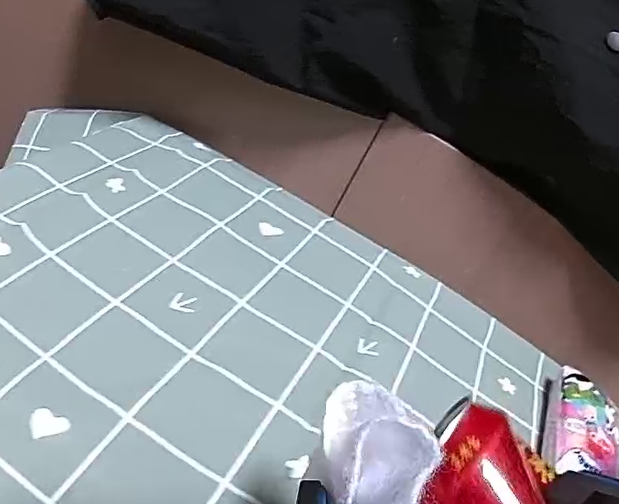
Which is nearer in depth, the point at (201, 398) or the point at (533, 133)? the point at (201, 398)
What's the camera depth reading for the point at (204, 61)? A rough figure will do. 0.39 m
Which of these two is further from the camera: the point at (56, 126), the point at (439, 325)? the point at (56, 126)
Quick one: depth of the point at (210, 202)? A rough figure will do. 0.33 m
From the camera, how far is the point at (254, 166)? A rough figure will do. 0.40 m
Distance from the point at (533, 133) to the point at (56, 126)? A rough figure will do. 0.37 m
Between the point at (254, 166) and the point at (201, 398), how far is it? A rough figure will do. 0.24 m
